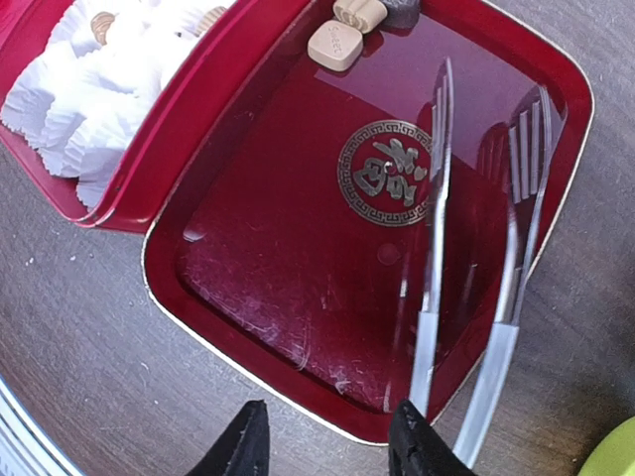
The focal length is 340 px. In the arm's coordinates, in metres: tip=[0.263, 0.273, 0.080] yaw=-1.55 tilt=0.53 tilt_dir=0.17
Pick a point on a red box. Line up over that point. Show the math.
Red box: at (294, 277)
Where the gripper would land: (339, 359)
Offset right in the picture ≈ -0.022 m
Offset up in the picture ≈ 0.042 m
Picture right, in the arm's axes = (cos(yaw), sin(yaw)) = (cos(-1.55), sin(-1.55)) = (0.021, -1.000)
Picture up, in the arm's axes = (-sin(yaw), cos(yaw)) = (1.000, 0.021)
Move = offset right × picture right + offset up × picture up = -0.022 × (0.021, -1.000) + 0.042 × (1.000, 0.021) = (0.042, 0.023) m
Goal = tip + move = (0.263, 0.273) + (0.042, 0.023) = (0.305, 0.296) m
Length of the move = √(0.042² + 0.023²) = 0.048 m
Lined up to begin with (within 0.02 m)? 0.048 ≥ 0.02, so no
